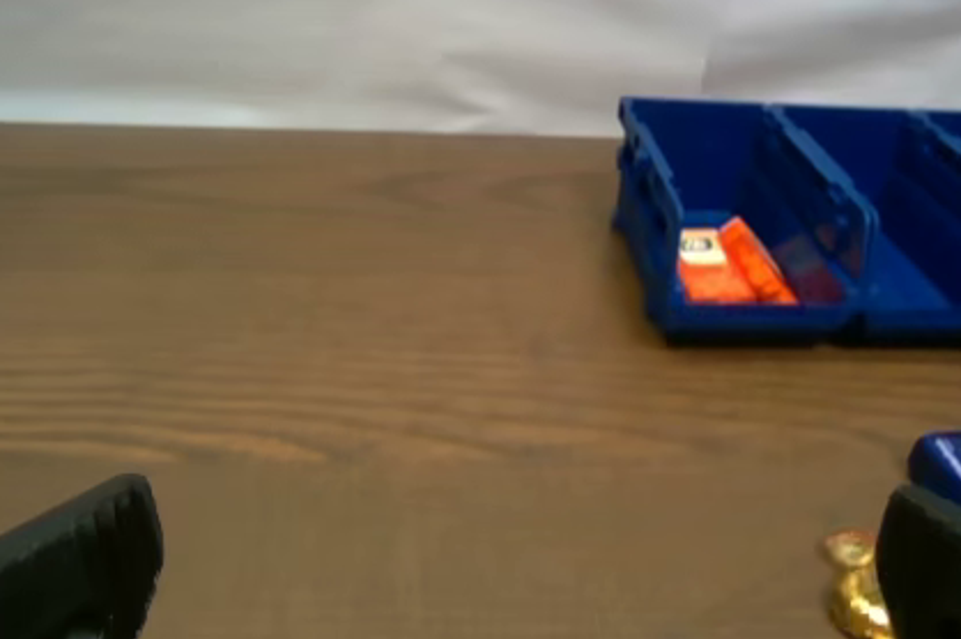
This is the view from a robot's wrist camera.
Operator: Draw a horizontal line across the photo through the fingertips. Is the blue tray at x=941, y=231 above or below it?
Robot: The blue tray at x=941, y=231 appears above the fingertips in the photo.
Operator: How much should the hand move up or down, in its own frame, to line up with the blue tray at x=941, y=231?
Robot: It's 115 mm down in the gripper's frame.
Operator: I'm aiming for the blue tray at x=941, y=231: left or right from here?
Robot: Should be right.
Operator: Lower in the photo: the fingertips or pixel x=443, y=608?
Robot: Pixel x=443, y=608 is lower in the photo.
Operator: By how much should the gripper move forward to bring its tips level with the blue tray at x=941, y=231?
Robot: Approx. 352 mm.
